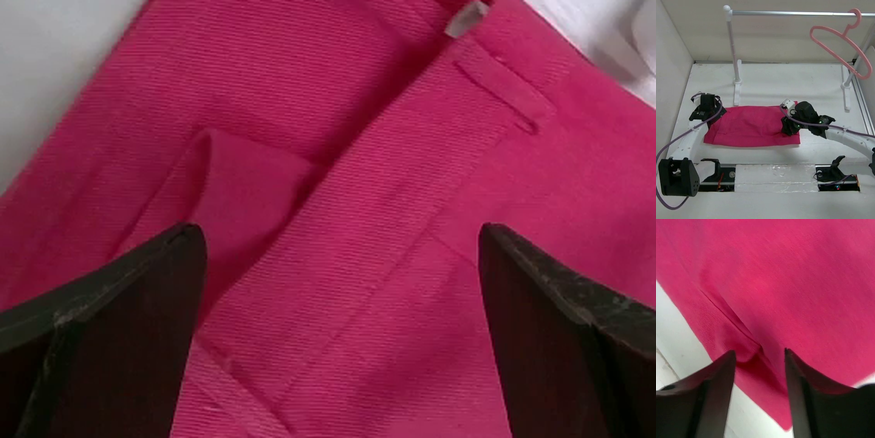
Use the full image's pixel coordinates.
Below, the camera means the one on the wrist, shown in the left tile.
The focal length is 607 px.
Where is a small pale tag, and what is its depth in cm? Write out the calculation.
Position in the image: (467, 19)
Edge pixels: (449, 35), (483, 2)
Apparent span = √((483 - 449)² + (35 - 2)²) = 47 px
Physical span ≈ 1.7 cm
Distance from the camera = focal length × physical span / apparent span = 607 × 1.7 / 47 = 22.0 cm
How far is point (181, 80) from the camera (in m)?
0.210
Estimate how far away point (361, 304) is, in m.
0.217
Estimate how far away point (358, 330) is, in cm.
21.7
